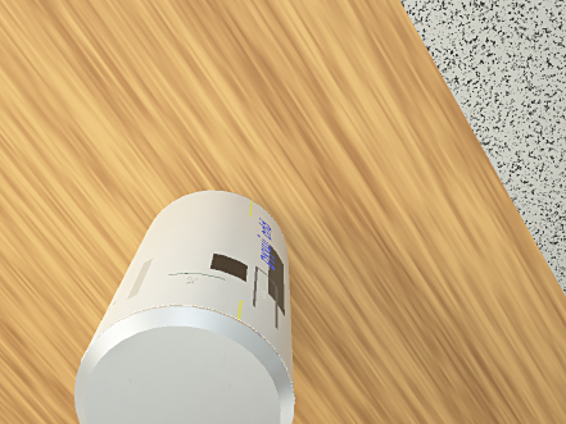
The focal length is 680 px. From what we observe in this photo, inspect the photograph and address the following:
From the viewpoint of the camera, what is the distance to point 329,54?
0.28 metres

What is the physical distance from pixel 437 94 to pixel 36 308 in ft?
0.68

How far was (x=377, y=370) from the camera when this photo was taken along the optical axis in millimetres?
332

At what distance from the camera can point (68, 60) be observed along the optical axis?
0.28m

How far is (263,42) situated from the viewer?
0.28m

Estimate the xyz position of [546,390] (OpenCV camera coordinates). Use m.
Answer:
(0.129, 0.088, 0.336)

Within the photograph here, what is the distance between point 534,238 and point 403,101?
0.09m

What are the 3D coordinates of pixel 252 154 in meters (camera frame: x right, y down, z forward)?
(-0.013, -0.025, 0.296)

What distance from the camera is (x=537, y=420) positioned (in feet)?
1.12

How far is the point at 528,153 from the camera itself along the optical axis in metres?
0.30

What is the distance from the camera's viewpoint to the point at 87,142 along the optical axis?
0.965 ft

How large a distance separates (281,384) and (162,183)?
5.26 inches

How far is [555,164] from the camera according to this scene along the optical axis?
300 millimetres
